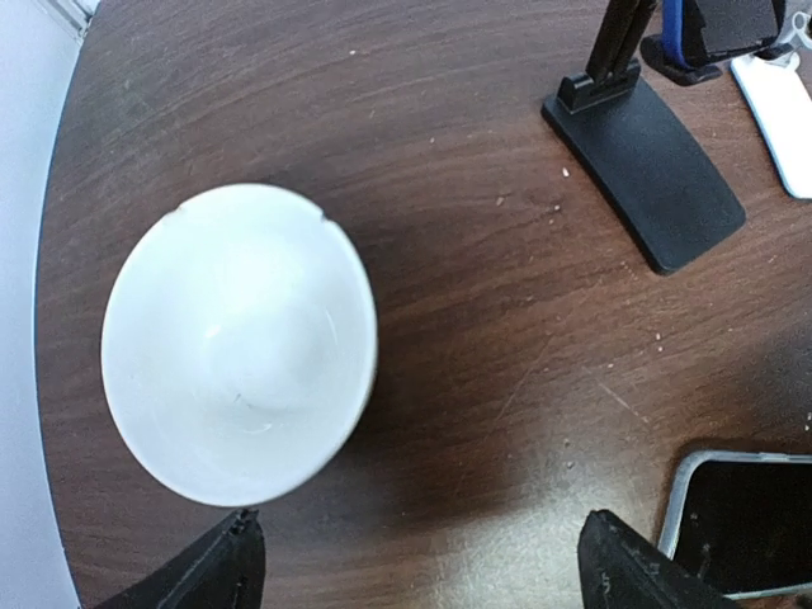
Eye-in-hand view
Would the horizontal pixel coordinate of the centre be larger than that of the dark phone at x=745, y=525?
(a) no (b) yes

a

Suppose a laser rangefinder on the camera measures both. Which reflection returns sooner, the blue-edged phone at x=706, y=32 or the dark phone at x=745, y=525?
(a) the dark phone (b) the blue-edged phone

b

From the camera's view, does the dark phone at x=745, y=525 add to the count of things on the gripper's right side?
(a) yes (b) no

a

